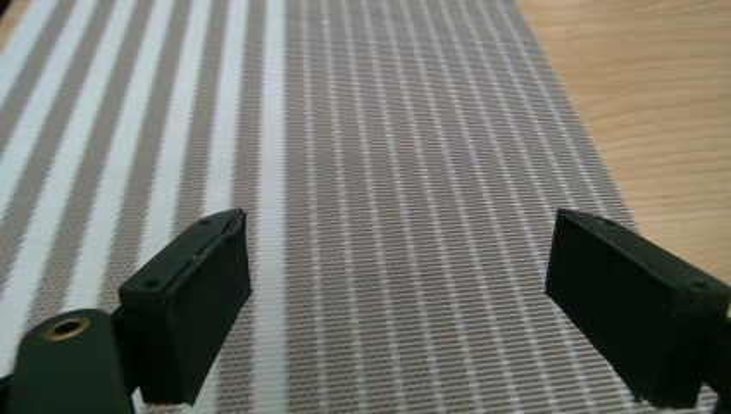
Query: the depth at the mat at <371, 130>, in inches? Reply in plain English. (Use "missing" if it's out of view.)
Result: The mat at <371, 130> has a depth from the camera of 7.2 inches.
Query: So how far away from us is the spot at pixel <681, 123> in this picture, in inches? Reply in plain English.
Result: The scene depth at the spot at pixel <681, 123> is 7.8 inches.
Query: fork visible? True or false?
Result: false
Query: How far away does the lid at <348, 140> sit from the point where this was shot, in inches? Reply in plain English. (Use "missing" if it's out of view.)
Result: missing
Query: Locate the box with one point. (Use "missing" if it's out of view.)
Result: missing
